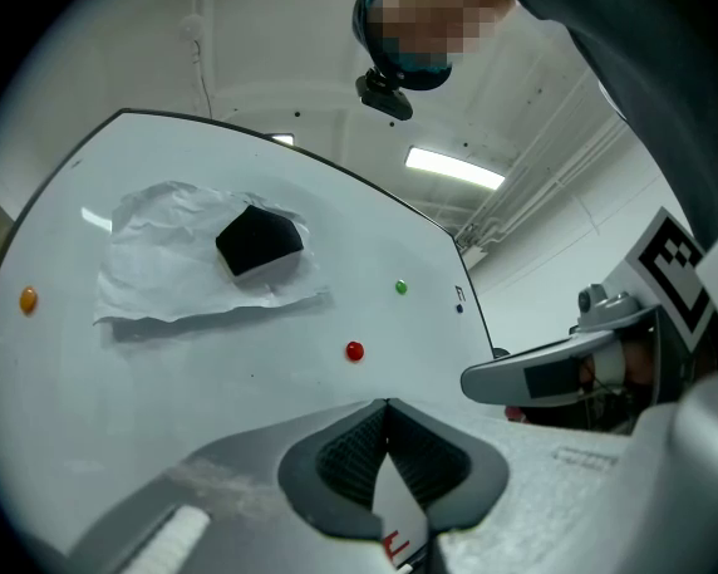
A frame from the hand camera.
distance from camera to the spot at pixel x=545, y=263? 217.7 cm
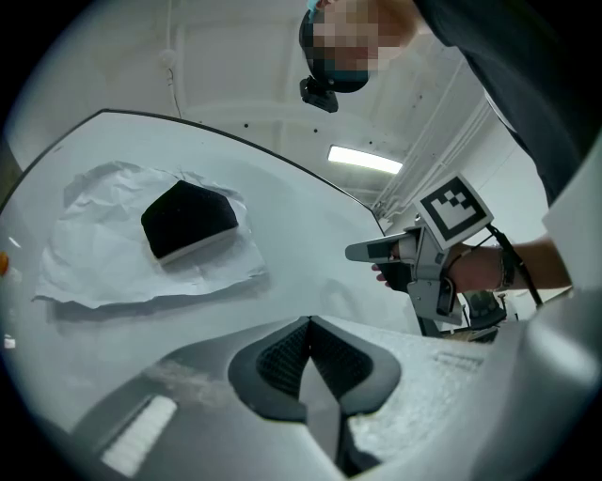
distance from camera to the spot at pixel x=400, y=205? 270.2 cm
